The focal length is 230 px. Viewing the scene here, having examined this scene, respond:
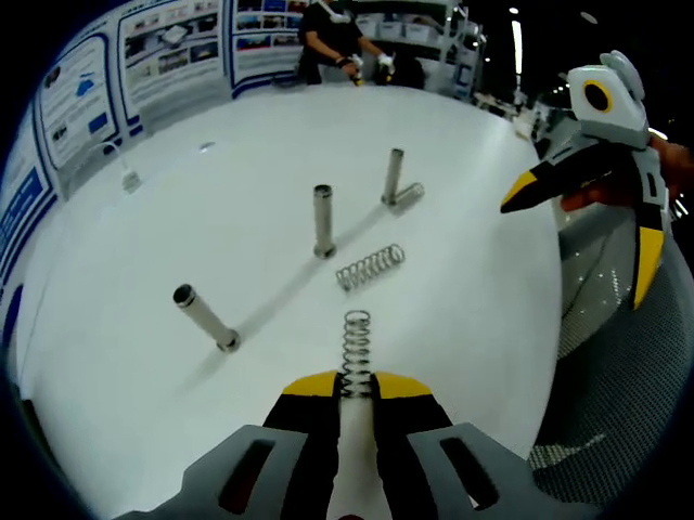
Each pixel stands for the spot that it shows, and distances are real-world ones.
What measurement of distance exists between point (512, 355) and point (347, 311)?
12.8 cm

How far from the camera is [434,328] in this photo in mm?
144

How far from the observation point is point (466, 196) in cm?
25.6

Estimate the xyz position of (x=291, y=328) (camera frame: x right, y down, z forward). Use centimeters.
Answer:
(-3.8, 4.1, 14.0)

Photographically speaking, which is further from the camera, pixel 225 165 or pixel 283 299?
pixel 225 165

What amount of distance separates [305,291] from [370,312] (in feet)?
0.15

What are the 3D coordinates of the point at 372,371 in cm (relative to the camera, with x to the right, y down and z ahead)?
(1.3, 6.2, 12.5)

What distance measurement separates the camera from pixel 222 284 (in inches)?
6.17

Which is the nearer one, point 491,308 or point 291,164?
point 491,308

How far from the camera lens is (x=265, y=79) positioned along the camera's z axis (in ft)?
5.38

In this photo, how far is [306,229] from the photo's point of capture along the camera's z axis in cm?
19.8

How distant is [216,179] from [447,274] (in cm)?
29.8

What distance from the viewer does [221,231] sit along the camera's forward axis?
193mm

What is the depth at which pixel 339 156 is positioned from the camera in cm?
29.9

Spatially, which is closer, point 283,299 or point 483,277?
point 283,299

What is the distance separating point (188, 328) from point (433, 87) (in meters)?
2.58

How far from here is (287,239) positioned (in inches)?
7.43
